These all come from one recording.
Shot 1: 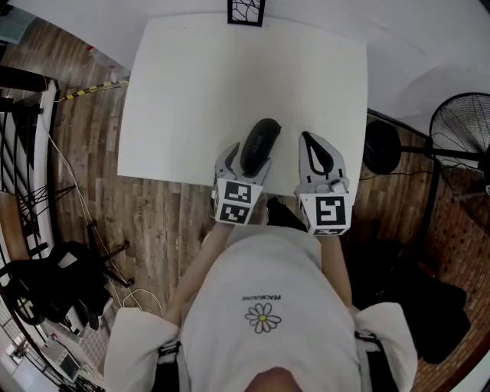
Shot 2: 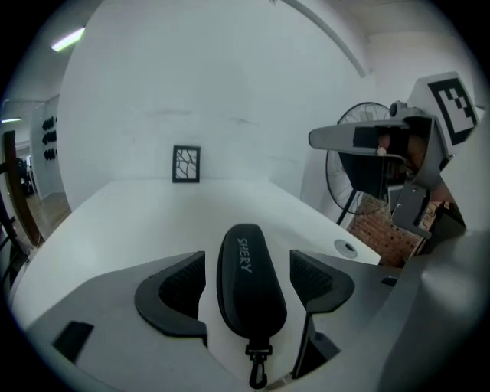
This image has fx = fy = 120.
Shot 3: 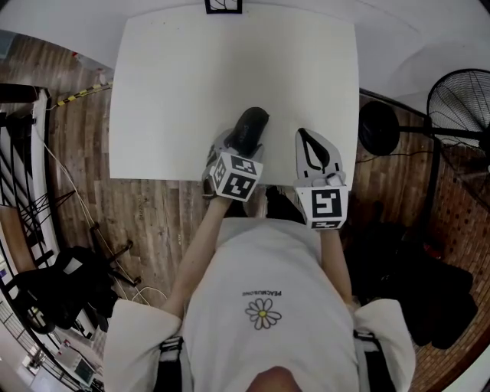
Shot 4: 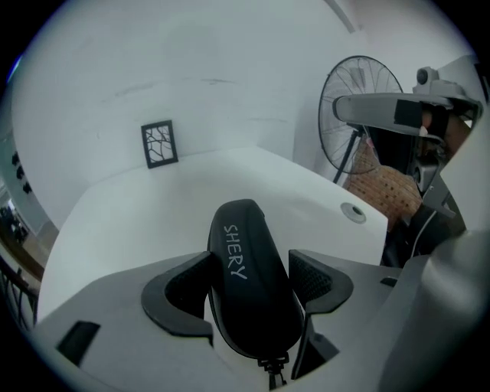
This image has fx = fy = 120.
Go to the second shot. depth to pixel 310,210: 38.7 centimetres
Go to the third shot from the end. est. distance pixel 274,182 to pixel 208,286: 62.7 centimetres
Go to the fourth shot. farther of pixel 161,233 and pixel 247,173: pixel 247,173
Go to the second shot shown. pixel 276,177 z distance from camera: 67.4 centimetres
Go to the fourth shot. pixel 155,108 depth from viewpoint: 27.7 centimetres
